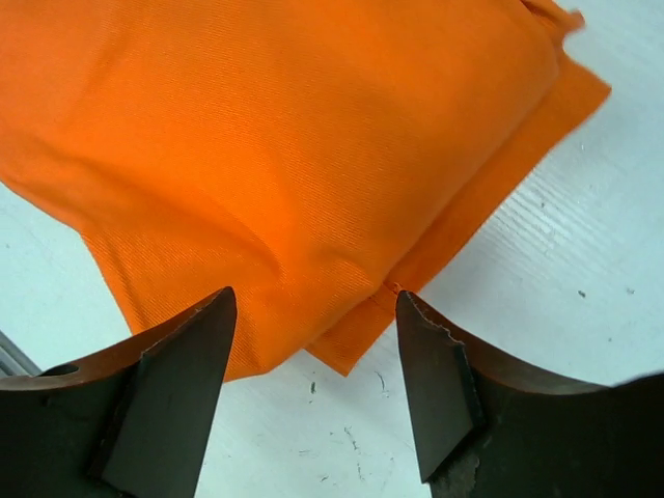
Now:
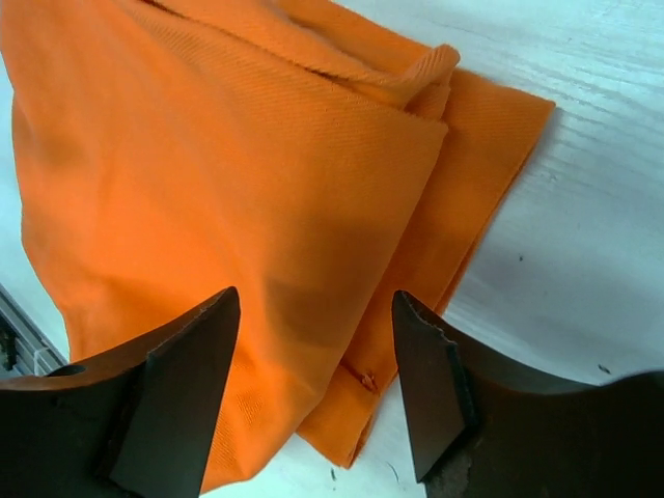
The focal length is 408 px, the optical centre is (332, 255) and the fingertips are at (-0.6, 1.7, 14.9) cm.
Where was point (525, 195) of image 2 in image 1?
[559, 157]
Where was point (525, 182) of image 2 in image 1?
[564, 147]
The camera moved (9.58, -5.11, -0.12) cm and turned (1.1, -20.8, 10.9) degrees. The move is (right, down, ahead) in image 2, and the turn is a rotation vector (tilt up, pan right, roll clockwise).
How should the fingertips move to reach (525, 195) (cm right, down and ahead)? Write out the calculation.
Same point in image 1: (559, 157)
Lens distortion: small
Corrected for the turn = (559, 157) rotated by (-1.1, 20.8, -10.9) degrees = (778, 62)
Shift in x = 778 - 525 = 253 px
Pixels from centre = 778 - 332 = 446 px
Depth = (focal length × move right - pixels from centre × move ahead) / shift = (408 × 9.58 - 446 × (-0.12)) / 253 = (3908.64 - (-53.52)) / 253 = 3962.16 / 253 = 15.7 cm
Right of the camera = (x - centre x) × depth / focal length = (525 - 332) × 15.7 / 408 = 7.4 cm
Down from the camera = (y - centre y) × depth / focal length = (195 - 255) × 15.7 / 408 = -2.3 cm
From the fingertips = (right, down, depth) - fingertips = (7.4, -2.3, 15.7) - (-0.6, 1.7, 14.9) = (8.0, -4.0, 0.8) cm
Would closing now pinch that exact spot? no
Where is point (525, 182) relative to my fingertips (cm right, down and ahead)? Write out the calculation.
Same point in image 1: (564, 147)
Lens distortion: small
Corrected for the turn = (564, 147) rotated by (-1.1, 20.8, -10.9) degrees = (783, 47)
Shift in x = 783 - 525 = 258 px
Pixels from centre = 783 - 332 = 451 px
Depth = (focal length × move right - pixels from centre × move ahead) / shift = (408 × 9.58 - 451 × (-0.12)) / 258 = (3908.64 - (-54.12)) / 258 = 3962.76 / 258 = 15.4 cm
Right of the camera = (x - centre x) × depth / focal length = (525 - 332) × 15.4 / 408 = 7.3 cm
Down from the camera = (y - centre y) × depth / focal length = (182 - 255) × 15.4 / 408 = -2.8 cm
From the fingertips = (right, down, depth) - fingertips = (7.3, -2.8, 15.4) - (-0.6, 1.7, 14.9) = (7.9, -4.5, 0.5) cm
Would closing now pinch that exact spot? no
